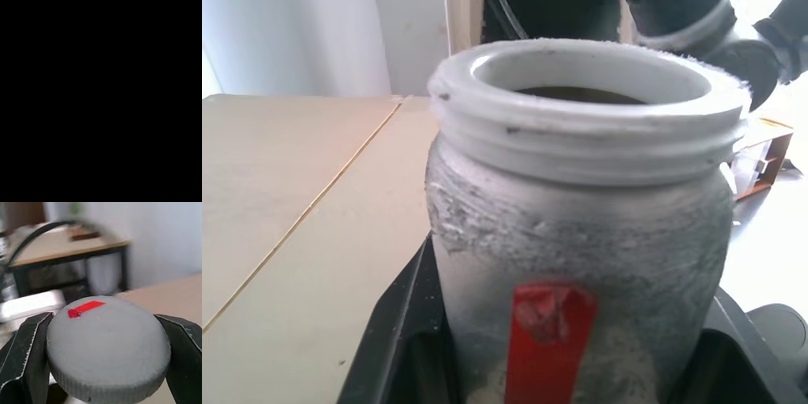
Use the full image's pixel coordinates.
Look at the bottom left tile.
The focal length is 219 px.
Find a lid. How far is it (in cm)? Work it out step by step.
Position in the image: (111, 355)
Endpoints: (47, 330), (165, 371)
Apparent span = sqrt((165 - 47)^2 + (371 - 330)^2) = 125 px
True span ≈ 4.6 cm
Distance = focal length * true span / apparent span = 219 * 4.6 / 125 = 8.1 cm
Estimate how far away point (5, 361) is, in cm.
6.5
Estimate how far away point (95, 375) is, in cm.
7.0
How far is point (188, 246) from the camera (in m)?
0.852
